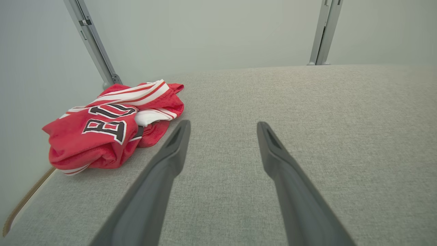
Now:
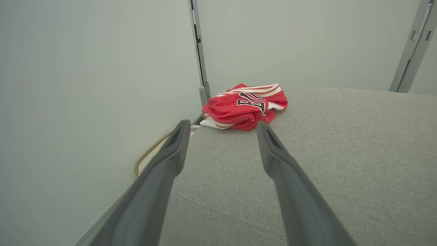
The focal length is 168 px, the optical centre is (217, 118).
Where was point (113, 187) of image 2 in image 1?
out of view
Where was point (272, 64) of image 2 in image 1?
[190, 44]
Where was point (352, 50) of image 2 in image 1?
[270, 20]
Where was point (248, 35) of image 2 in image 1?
[151, 10]
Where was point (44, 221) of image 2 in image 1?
out of view
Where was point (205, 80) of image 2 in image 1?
[112, 72]
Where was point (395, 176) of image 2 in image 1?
hidden
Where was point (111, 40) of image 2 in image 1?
out of view
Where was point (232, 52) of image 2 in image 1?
[137, 34]
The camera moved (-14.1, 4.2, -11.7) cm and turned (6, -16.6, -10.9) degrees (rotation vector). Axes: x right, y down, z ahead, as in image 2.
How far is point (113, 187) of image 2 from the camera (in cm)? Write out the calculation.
In image 1: out of view, so can't triangulate
Depth by eye: about 53.1 cm
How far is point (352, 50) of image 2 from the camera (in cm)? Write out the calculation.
In image 1: (270, 20)
Lens distortion: too large to triangulate
Depth by eye: about 72.3 cm
